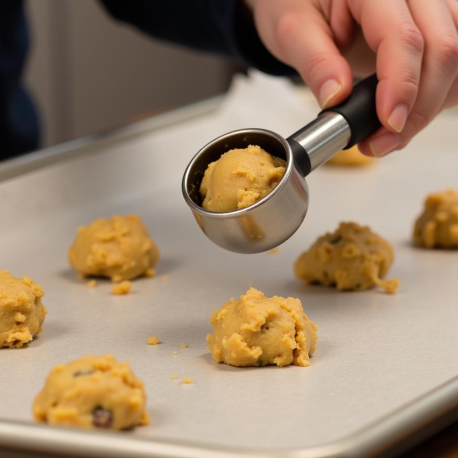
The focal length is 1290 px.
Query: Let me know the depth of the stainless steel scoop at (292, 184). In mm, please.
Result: about 515 millimeters
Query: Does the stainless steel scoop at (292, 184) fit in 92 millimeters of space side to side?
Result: yep
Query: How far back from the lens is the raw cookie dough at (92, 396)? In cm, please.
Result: about 44.0 centimeters
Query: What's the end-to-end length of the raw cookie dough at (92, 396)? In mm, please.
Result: about 37 millimeters
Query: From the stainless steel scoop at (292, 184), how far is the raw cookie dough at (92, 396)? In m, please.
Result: about 0.129 meters
